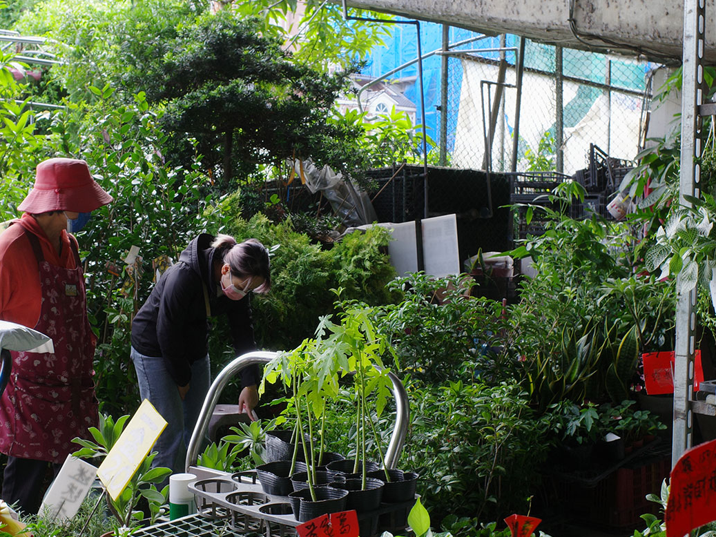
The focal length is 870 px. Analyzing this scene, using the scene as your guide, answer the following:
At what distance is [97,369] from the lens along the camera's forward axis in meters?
4.00

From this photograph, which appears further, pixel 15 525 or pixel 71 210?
pixel 71 210

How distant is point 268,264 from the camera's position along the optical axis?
131 inches

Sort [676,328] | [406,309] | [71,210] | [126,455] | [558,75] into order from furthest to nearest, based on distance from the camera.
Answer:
[558,75], [406,309], [71,210], [676,328], [126,455]

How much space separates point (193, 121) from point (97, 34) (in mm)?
2448

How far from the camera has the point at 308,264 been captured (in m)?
5.13

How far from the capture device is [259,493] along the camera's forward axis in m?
1.75

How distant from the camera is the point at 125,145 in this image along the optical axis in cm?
445

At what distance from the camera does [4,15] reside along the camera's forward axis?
52.4ft

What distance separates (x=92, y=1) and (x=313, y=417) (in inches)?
392

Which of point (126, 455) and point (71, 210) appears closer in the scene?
point (126, 455)

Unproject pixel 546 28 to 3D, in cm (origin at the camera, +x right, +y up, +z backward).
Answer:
(86, 111, -417)

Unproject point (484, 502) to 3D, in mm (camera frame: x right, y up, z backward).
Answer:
(455, -855, -3222)

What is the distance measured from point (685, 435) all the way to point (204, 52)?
4.61m

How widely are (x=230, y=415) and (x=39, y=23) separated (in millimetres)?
9034

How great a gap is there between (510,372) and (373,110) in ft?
30.9

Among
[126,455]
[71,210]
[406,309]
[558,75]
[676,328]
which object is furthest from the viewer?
[558,75]

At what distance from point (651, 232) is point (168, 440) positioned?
6.81ft

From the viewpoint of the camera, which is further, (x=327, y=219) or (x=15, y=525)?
(x=327, y=219)

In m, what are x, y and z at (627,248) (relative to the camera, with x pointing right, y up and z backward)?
(1.36, 0.10, -4.58)

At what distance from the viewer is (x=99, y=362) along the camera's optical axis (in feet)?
13.2

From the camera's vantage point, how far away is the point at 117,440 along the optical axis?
6.32 feet

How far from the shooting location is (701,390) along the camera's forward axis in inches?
101
